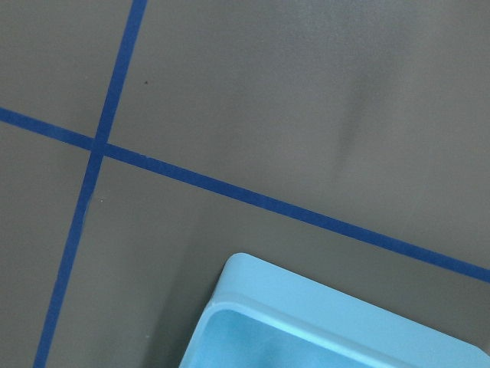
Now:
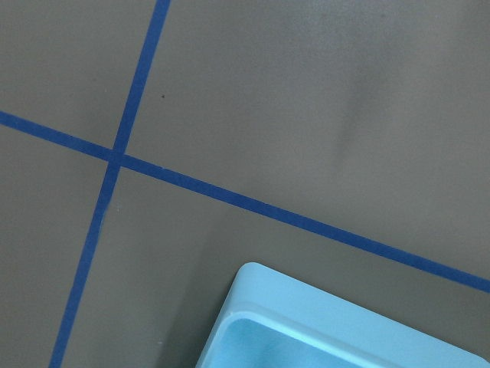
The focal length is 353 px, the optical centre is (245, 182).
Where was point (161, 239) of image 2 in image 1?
[147, 230]
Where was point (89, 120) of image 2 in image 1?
[70, 108]
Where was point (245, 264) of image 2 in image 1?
[233, 255]
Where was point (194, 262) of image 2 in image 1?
[180, 253]
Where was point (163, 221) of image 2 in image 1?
[148, 211]
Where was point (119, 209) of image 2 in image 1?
[102, 200]
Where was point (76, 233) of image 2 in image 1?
[59, 225]
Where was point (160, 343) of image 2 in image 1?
[148, 337]
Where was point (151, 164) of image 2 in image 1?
[134, 153]
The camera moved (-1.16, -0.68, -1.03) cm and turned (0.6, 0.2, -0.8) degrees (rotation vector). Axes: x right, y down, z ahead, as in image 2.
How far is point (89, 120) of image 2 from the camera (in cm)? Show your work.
In image 1: (70, 108)
Lens distortion: small
Without the rotation = (70, 108) rotated by (-0.6, -0.2, 0.8) degrees = (70, 109)
Parallax in x = 70 - 89 = -19 px
Pixels from centre = 70 - 245 = -175 px
Depth = (focal length * move right - pixels from centre * move ahead) / parallax = (353 * (-1.16) - (-175) * (-1.03)) / (-19) = (-409.48 - 180.25) / (-19) = -589.73 / (-19) = 31.0 cm
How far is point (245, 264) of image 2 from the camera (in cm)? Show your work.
In image 1: (233, 255)
Lens distortion: small
Without the rotation = (233, 255) rotated by (-0.6, -0.2, 0.8) degrees = (231, 259)
Parallax in x = 231 - 245 = -14 px
Pixels from centre = 231 - 245 = -14 px
Depth = (focal length * move right - pixels from centre * move ahead) / parallax = (353 * (-1.16) - (-14) * (-1.03)) / (-14) = (-409.48 - 14.42) / (-14) = -423.9 / (-14) = 30.3 cm
